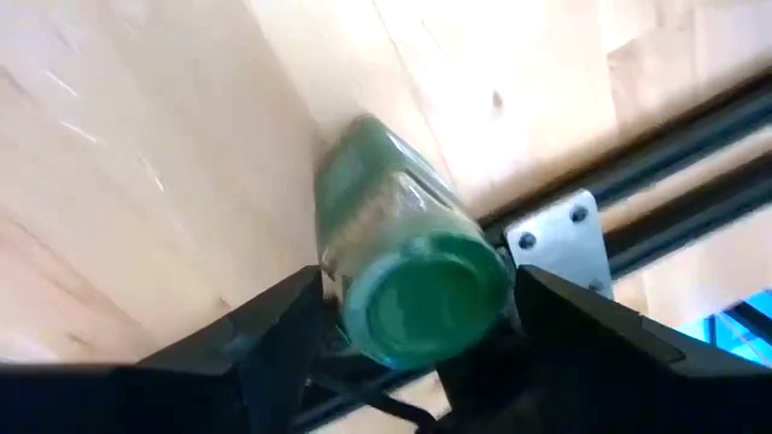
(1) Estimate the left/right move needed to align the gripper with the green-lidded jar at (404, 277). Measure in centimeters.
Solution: 0.6 centimetres left
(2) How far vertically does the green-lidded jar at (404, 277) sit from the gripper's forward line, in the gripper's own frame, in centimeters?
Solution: 0.7 centimetres up
